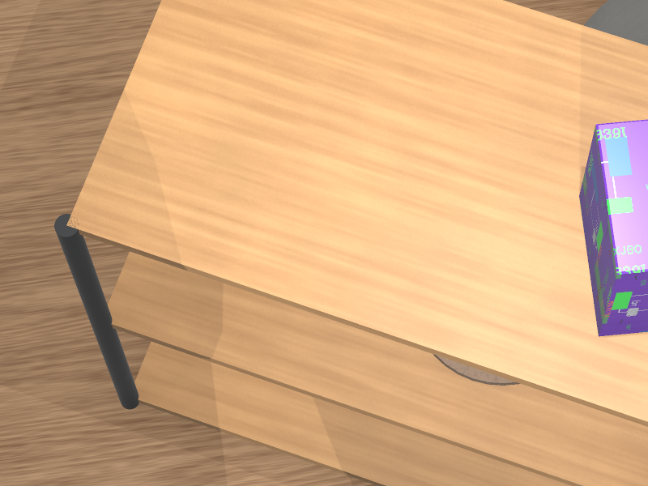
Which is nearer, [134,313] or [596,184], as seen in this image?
[596,184]

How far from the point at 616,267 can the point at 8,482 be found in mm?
463

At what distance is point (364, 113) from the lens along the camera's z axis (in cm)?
102.8

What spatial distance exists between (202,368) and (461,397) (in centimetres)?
19.9

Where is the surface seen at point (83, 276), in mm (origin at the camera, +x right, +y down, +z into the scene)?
(-109, 15, 1062)

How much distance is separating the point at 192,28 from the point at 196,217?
90 mm

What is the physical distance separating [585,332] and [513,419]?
0.137m

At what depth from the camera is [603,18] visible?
4.353ft

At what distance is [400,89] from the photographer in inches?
40.61

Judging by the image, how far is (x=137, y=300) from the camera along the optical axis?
3.754 ft

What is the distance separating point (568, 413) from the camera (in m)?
1.121

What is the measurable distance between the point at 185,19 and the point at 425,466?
1.060 ft

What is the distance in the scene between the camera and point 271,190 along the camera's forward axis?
1017 millimetres

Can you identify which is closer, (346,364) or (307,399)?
(346,364)

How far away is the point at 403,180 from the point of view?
1017mm

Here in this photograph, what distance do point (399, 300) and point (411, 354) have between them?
0.137m

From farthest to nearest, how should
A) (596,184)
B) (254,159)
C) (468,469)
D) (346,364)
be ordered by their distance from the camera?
1. (468,469)
2. (346,364)
3. (254,159)
4. (596,184)

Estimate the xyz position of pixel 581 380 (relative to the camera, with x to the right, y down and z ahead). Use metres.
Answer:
(0.108, 0.058, 0.985)

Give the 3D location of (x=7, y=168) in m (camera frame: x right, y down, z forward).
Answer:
(-0.178, -0.042, 1.322)

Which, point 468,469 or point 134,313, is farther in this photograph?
point 468,469

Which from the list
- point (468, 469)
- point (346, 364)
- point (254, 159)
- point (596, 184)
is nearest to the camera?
point (596, 184)

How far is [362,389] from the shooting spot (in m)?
1.127

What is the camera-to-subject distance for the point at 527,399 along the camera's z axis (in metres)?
1.123
